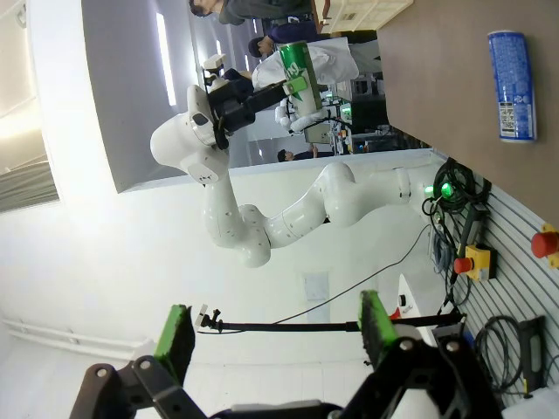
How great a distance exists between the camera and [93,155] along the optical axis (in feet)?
6.163

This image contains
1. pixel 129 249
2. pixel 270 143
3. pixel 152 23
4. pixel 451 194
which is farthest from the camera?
pixel 270 143

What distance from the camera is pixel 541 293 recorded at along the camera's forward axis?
17.07 inches

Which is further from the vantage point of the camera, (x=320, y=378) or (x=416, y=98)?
(x=320, y=378)

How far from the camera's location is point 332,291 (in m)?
2.223

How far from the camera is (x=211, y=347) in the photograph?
2.652 metres

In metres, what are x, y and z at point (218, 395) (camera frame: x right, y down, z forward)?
(-0.532, 1.576, 2.397)

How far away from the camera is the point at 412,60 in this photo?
671mm

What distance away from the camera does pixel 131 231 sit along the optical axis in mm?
2080

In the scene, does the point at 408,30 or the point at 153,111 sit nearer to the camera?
the point at 408,30

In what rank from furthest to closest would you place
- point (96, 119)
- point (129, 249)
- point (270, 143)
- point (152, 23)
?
1. point (270, 143)
2. point (152, 23)
3. point (129, 249)
4. point (96, 119)

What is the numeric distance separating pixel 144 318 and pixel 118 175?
3.932 feet

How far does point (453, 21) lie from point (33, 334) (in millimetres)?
4227

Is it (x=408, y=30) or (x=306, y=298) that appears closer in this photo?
(x=408, y=30)

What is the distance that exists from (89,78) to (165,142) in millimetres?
1672

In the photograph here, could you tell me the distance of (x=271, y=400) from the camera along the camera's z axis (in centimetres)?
234.6

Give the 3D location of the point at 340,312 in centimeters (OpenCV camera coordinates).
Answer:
(46.1, 74.0, 229.6)

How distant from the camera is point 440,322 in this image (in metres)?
0.613

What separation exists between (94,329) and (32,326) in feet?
3.486

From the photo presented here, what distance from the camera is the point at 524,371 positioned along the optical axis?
412mm

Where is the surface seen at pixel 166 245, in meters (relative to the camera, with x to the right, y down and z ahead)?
(-0.796, 0.215, 2.107)

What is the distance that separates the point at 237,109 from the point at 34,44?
222.9 cm

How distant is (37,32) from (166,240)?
1.869 m
